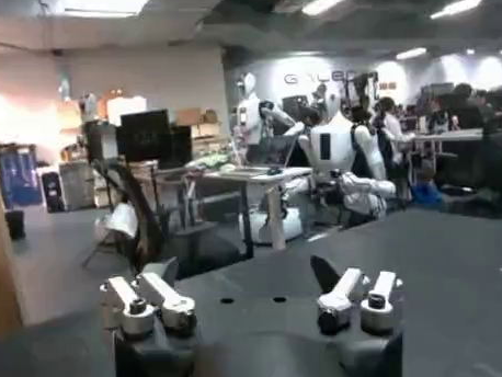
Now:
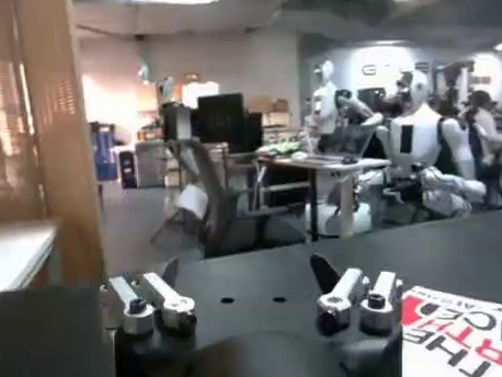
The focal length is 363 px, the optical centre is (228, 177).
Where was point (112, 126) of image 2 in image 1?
[32, 147]
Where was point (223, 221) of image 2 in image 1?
[154, 241]
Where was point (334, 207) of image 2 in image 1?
[266, 215]
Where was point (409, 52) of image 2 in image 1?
[325, 61]
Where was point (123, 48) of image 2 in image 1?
[39, 64]
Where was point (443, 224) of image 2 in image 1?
[355, 229]
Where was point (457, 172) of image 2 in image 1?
[371, 175]
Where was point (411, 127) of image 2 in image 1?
[328, 135]
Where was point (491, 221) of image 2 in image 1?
[395, 223]
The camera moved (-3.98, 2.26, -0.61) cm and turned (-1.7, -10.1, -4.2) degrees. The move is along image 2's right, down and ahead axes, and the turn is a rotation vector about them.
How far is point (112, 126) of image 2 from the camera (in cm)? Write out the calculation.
Same point in image 1: (32, 147)
Lens distortion: small
Without the rotation = (32, 147) rotated by (1.7, 10.1, 4.2) degrees = (110, 128)
Disparity in x = 110 - 112 = -2 px, too small to triangulate
Depth ~ 638.7 cm
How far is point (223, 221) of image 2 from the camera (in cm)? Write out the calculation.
Same point in image 1: (154, 241)
Lens distortion: small
Without the rotation = (154, 241) rotated by (1.7, 10.1, 4.2) degrees = (215, 226)
Disparity in x = 215 - 223 = -8 px, too small to triangulate
Depth ~ 177.6 cm
